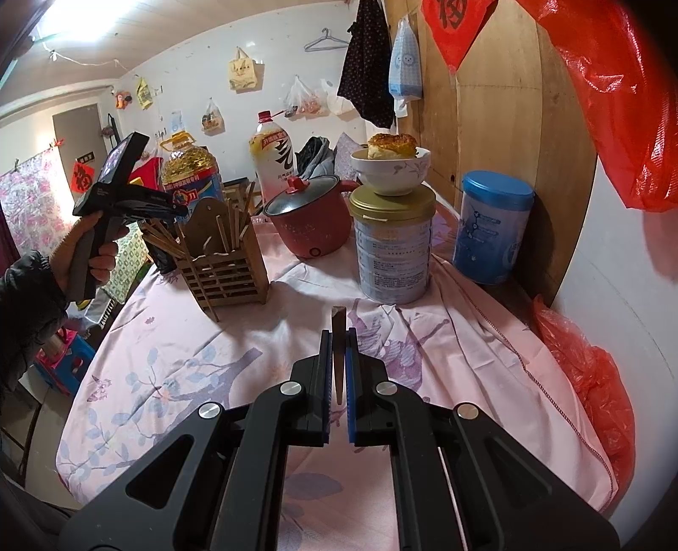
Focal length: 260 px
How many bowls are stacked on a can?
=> Just one
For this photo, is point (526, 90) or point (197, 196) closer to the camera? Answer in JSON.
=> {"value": "point (526, 90)"}
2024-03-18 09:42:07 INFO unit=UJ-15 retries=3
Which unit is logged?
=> The logged unit is UJ-15.
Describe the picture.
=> A black gripper holds a thin piece over a table with a pink floral cloth, where a pot, cans, a bowl and a wooden utensil holder stand, while a hand holds a black device on the left.
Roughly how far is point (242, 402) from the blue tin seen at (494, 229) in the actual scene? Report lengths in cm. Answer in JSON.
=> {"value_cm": 45.6}
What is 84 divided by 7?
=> 84 divided by 7 is 12.
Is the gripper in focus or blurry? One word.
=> Focus
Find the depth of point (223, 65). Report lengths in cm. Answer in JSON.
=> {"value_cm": 176.5}
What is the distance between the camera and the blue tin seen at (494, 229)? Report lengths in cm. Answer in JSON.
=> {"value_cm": 35.9}
